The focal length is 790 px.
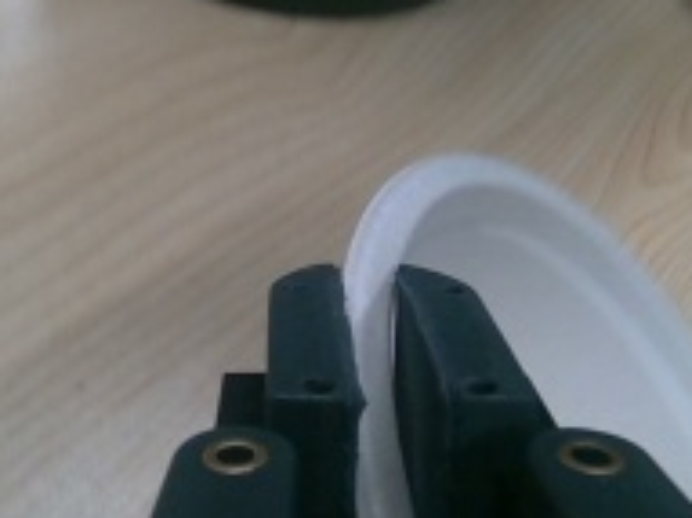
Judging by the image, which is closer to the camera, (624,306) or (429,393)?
(429,393)

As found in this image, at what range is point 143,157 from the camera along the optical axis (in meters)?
0.217

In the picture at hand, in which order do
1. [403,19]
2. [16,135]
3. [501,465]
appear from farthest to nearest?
[403,19], [16,135], [501,465]

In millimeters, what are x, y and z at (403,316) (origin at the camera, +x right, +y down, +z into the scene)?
(7, 8, 104)

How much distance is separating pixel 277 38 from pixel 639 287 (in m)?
0.141

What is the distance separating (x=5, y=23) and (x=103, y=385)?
126 mm

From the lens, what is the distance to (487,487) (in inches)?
3.11

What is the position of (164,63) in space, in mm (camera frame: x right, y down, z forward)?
(-56, -60, 241)

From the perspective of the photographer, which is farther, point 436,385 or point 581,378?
point 581,378

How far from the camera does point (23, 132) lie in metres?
0.211

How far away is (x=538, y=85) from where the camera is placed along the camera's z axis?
11.08 inches

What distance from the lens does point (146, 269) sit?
0.196 metres

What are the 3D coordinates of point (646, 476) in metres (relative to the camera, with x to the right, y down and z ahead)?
(0.026, 0.019, 0.070)

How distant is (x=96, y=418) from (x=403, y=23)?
0.592 feet

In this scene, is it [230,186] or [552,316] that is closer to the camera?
[552,316]

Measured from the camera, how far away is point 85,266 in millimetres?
192

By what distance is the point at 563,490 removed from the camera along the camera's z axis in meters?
0.068

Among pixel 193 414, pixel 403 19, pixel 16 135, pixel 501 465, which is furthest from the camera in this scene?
pixel 403 19

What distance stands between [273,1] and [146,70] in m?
0.053

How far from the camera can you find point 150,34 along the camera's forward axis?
24.7 cm

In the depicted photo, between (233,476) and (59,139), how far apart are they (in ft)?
0.553

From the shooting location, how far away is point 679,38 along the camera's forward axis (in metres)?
0.323

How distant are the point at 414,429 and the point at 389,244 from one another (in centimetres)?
4.5
